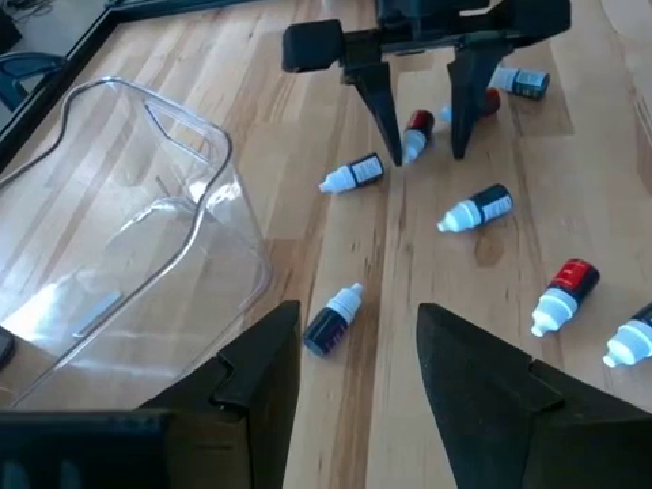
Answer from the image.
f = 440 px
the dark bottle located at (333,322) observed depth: 0.25 metres
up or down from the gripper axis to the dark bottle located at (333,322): down
